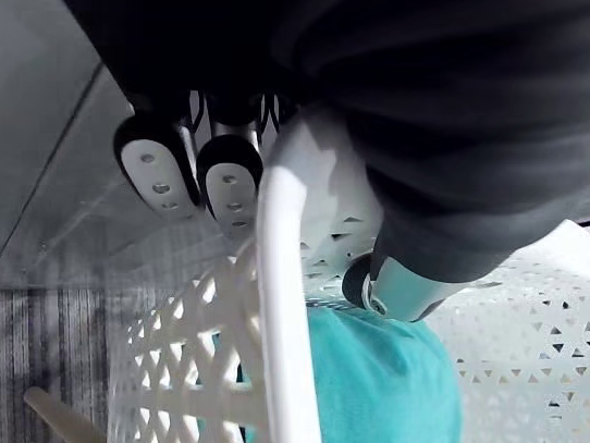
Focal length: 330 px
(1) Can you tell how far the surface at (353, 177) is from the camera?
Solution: 7.8 centimetres
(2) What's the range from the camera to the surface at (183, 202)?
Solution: 11.3 centimetres
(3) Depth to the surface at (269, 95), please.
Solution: 8.4 centimetres
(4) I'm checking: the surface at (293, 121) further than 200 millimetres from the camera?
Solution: no
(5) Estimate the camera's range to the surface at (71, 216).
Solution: 23.1 centimetres
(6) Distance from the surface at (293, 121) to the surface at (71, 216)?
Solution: 21.8 centimetres
